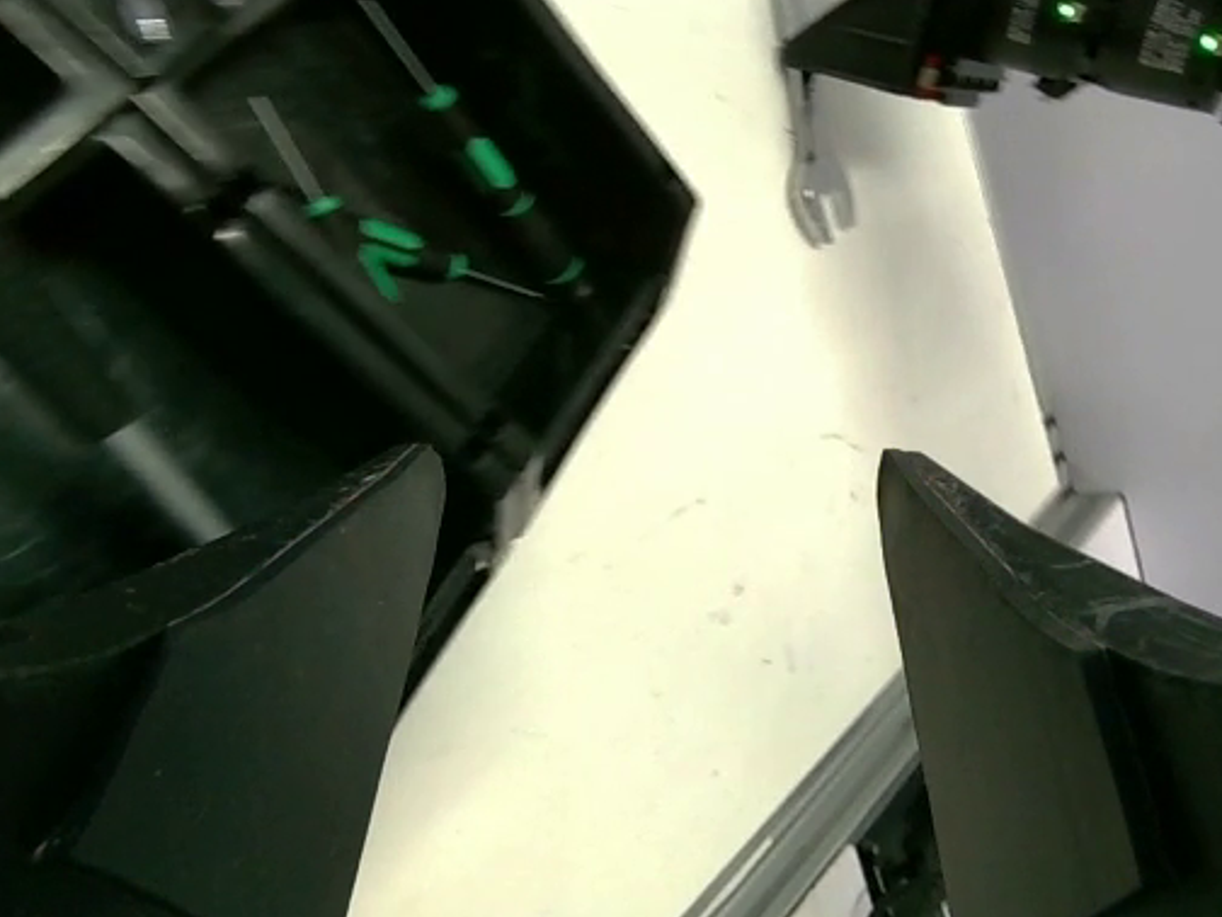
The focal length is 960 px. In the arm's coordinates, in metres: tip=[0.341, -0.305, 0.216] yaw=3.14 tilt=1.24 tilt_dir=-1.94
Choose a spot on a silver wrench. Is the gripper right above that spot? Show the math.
Silver wrench: at (818, 190)
Where the gripper would land: (202, 508)
Error right in the picture ≈ 0.292 m
Error up in the picture ≈ 0.179 m
Picture right, in the arm's axes = (cos(yaw), sin(yaw)) = (cos(3.14), sin(3.14)) = (-1.000, 0.002)
Picture up, in the arm's axes = (-sin(yaw), cos(yaw)) = (-0.002, -1.000)
Move = error right × picture right + error up × picture up = 0.292 × (-1.000, 0.002) + 0.179 × (-0.002, -1.000) = (-0.292, -0.178) m
Target = tip + move = (0.341, -0.305) + (-0.292, -0.178) = (0.049, -0.483) m
Distance to move = √((-0.292)² + (-0.178)²) = 0.342 m
Lined up (within 0.02 m)? 0.342 ≥ 0.02, so no
